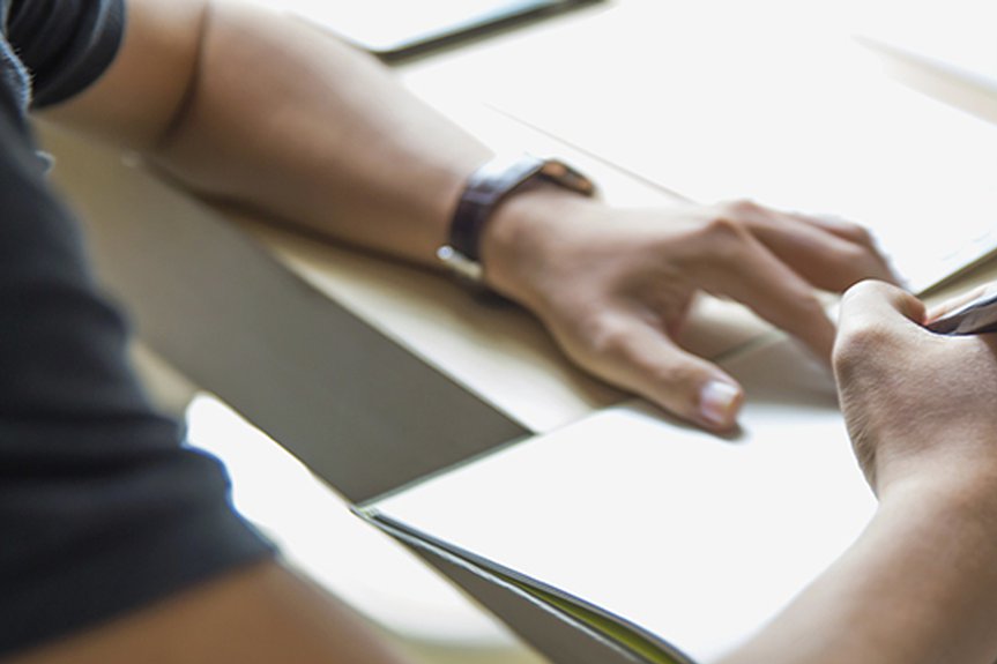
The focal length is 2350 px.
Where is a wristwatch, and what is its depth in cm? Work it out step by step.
Location: (490, 200)
Opposite edges: (437, 256), (553, 158)
Size in the image = sqrt((553 - 437)^2 + (256 - 158)^2) = 152 px
Actual size ≈ 5.9 cm
Depth = focal length * actual size / size in the image = 2350 * 5.9 / 152 = 91.2 cm
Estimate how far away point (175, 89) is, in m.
0.960
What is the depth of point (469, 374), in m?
0.857
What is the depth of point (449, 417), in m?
0.870
